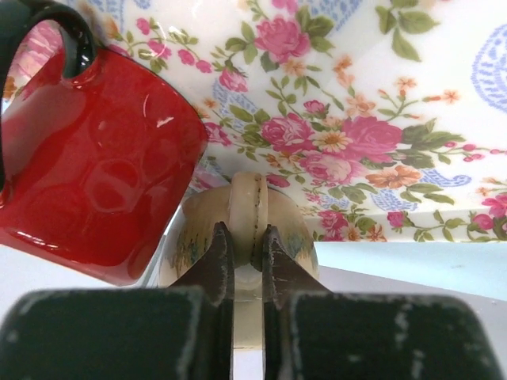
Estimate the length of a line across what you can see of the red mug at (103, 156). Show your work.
Real size ≈ 9.4 cm
Edge pixels: (103, 49), (103, 279)
Size in the image = 279 - 49 = 230 px
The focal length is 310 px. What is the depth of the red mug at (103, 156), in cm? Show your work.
Depth = focal length × real size / size in the image = 310 × 9.4 / 230 = 12.7 cm
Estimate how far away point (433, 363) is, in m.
0.029
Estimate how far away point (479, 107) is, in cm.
10.4
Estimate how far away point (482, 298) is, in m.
0.287
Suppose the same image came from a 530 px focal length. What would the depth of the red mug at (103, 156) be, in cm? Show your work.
Depth = focal length × real size / size in the image = 530 × 9.4 / 230 = 21.7 cm
